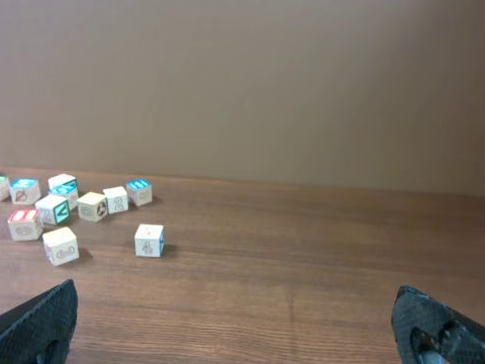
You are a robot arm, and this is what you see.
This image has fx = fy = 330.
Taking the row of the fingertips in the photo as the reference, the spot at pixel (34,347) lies below it.
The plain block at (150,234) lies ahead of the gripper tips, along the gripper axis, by 268 millimetres.
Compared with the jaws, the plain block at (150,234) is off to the left.
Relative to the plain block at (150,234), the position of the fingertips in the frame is lower.
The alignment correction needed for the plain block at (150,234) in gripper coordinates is 107 millimetres left and 156 millimetres down.
